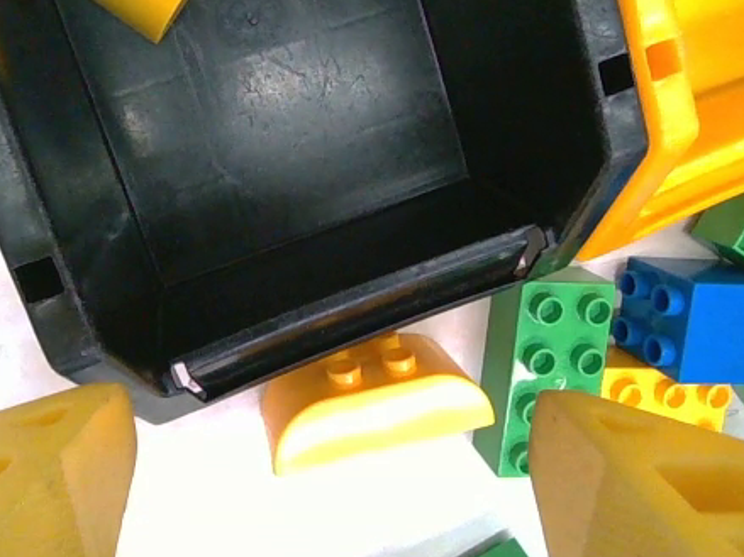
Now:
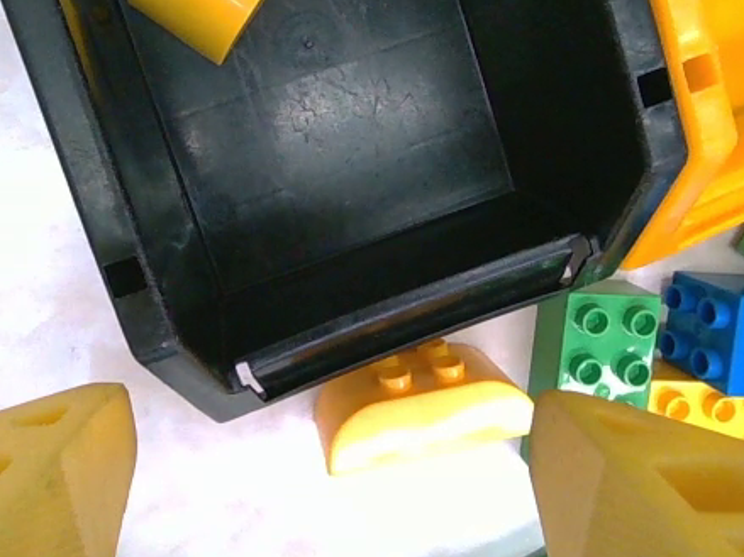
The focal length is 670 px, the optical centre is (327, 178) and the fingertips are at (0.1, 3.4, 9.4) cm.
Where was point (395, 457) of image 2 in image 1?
[344, 455]
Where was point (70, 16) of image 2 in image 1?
out of view
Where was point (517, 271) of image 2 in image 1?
[472, 263]
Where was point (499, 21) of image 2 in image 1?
[455, 0]
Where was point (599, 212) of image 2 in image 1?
[555, 203]
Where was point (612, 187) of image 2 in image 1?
[570, 177]
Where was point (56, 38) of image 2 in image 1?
out of view
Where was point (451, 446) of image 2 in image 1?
[403, 442]
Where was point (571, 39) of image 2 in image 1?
[530, 21]
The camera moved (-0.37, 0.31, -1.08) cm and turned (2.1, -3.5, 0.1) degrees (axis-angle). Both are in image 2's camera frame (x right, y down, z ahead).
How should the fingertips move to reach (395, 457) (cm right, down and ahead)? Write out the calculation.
In image 1: (344, 455)
Lens distortion: small
Without the rotation = (344, 455) rotated by (-2.1, 3.5, -0.1) degrees = (386, 485)
Shift in y = 485 − 457 = 28 px
Pixels from centre = 485 − 178 = 307 px
Depth = (focal length × move down − pixels from centre × move ahead) / shift = (670 × 0.31 − 307 × (-1.08)) / 28 = (207.7 − (-331.56)) / 28 = 539.26 / 28 = 19.3 cm
Right of the camera = (x − centre x) × depth / focal length = (395 − 327) × 19.3 / 670 = 2.0 cm
Down from the camera = (y − centre y) × depth / focal length = (457 − 178) × 19.3 / 670 = 8.0 cm
From the fingertips = (right, down, depth) − fingertips = (2.0, 8.0, 19.3) − (0.1, 3.4, 9.4) = (1.9, 4.6, 9.9) cm
If I closed now, would that point be between the fingertips? no
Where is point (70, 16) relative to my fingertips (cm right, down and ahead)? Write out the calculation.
In image 1: out of view, so can't triangulate
Depth ≈ 12.6 cm
Right of the camera = (x − centre x) × depth / focal length = (70 − 327) × 12.6 / 670 = -4.8 cm
Down from the camera = (y − centre y) × depth / focal length = (16 − 178) × 12.6 / 670 = -3.0 cm
From the fingertips = (right, down, depth) − fingertips = (-4.8, -3.0, 12.6) − (0.1, 3.4, 9.4) = (-4.9, -6.4, 3.2) cm
If I closed now, would that point be between the fingertips? no
